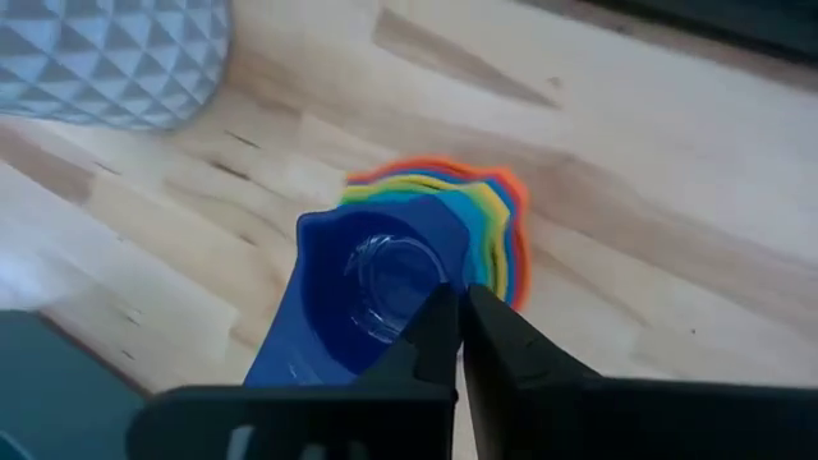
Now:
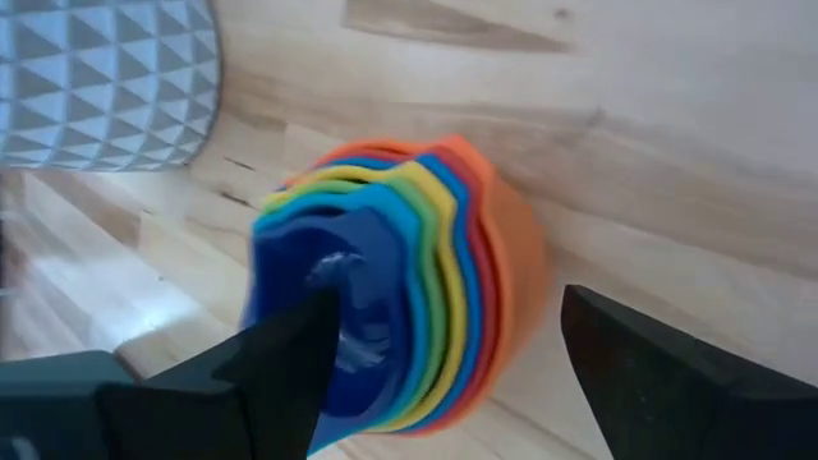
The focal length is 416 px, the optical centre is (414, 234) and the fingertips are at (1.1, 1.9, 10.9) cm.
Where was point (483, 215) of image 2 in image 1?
[519, 222]
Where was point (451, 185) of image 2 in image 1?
[506, 202]
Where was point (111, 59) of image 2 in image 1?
[144, 27]
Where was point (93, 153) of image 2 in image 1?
[97, 111]
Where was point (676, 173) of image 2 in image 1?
[619, 206]
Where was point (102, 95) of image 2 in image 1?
[129, 60]
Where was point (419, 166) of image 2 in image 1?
[487, 186]
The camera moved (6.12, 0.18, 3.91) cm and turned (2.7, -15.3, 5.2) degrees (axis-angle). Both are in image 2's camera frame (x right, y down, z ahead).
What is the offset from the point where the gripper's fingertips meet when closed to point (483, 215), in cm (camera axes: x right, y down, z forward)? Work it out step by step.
Match in image 1: (519, 222)
Lens distortion: small
Without the rotation = (519, 222) rotated by (-2.7, 15.3, -5.2) degrees = (648, 225)
Parallax in x = 648 - 483 = 165 px
Pixels from centre = 648 - 414 = 234 px
Depth = (focal length * move right - pixels from centre * move ahead) / parallax = (416 * 6.12 - 234 * 3.91) / 165 = (2545.92 - 914.94) / 165 = 1630.98 / 165 = 9.9 cm
Right of the camera = (x - centre x) * depth / focal length = (483 - 414) * 9.9 / 416 = 1.6 cm
Down from the camera = (y - centre y) * depth / focal length = (215 - 234) * 9.9 / 416 = -0.5 cm
From the fingertips = (right, down, depth) - fingertips = (1.6, -0.5, 9.9) - (1.1, 1.9, 10.9) = (0.5, -2.4, -1.0) cm
Between the fingers? no
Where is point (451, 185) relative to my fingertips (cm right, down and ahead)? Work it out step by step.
Match in image 1: (506, 202)
Lens distortion: small
Without the rotation = (506, 202) rotated by (-2.7, 15.3, -5.2) degrees = (630, 205)
Parallax in x = 630 - 451 = 179 px
Pixels from centre = 630 - 414 = 216 px
Depth = (focal length * move right - pixels from centre * move ahead) / parallax = (416 * 6.12 - 216 * 3.91) / 179 = (2545.92 - 844.56) / 179 = 1701.36 / 179 = 9.5 cm
Right of the camera = (x - centre x) * depth / focal length = (451 - 414) * 9.5 / 416 = 0.8 cm
Down from the camera = (y - centre y) * depth / focal length = (185 - 234) * 9.5 / 416 = -1.1 cm
From the fingertips = (right, down, depth) - fingertips = (0.8, -1.1, 9.5) - (1.1, 1.9, 10.9) = (-0.3, -3.0, -1.4) cm
Between the fingers? no
